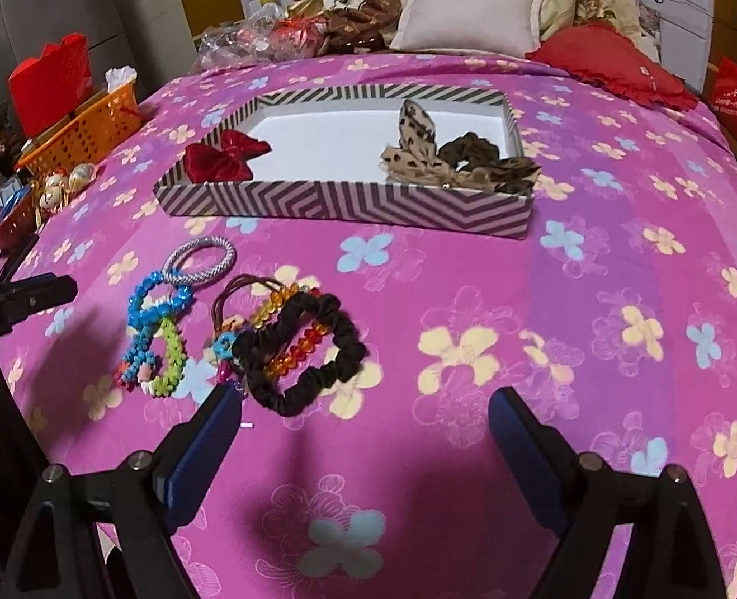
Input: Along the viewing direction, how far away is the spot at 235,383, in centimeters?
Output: ~17.2 cm.
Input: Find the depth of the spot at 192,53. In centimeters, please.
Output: ~115.8 cm.
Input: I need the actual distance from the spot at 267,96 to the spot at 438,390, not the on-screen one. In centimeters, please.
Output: ~43.2 cm.
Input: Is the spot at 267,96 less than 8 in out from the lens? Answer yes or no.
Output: No.
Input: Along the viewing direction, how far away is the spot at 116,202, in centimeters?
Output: ~35.6 cm.
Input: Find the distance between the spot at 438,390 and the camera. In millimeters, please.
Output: ~164 mm.
